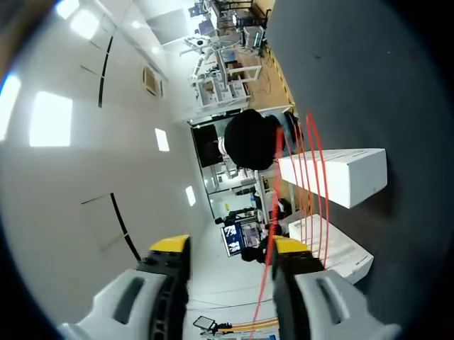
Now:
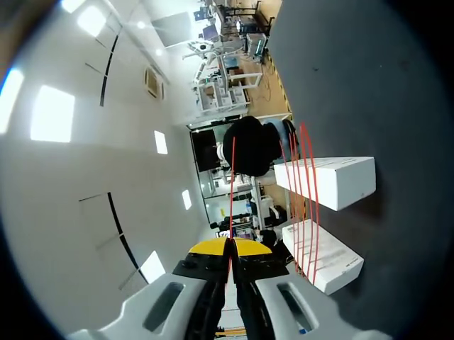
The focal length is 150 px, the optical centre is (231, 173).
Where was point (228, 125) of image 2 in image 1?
[228, 119]
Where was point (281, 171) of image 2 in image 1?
[287, 165]
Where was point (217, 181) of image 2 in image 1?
[220, 176]
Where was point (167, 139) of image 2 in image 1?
[168, 136]
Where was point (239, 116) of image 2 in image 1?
[240, 110]
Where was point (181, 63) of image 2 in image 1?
[178, 59]
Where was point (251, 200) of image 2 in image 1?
[255, 194]
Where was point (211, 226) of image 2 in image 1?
[216, 221]
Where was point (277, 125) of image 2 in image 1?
[279, 117]
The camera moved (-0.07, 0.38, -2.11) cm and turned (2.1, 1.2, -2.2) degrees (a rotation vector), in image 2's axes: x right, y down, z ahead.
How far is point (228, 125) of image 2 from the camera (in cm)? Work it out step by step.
Same point in image 1: (228, 119)
Lens distortion: small
With the camera's turn undone = (228, 119) rotated by (-2.1, -1.2, 2.2) degrees = (227, 125)
Parallax in x = 227 - 228 = -1 px, too small to triangulate
Depth: about 578.9 cm
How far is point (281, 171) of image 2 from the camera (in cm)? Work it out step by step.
Same point in image 1: (287, 165)
Lens distortion: small
With the camera's turn undone = (287, 165) rotated by (-2.1, -1.2, 2.2) degrees = (284, 173)
Parallax in x = 284 - 281 = 3 px, too small to triangulate
Depth: about 38.0 cm
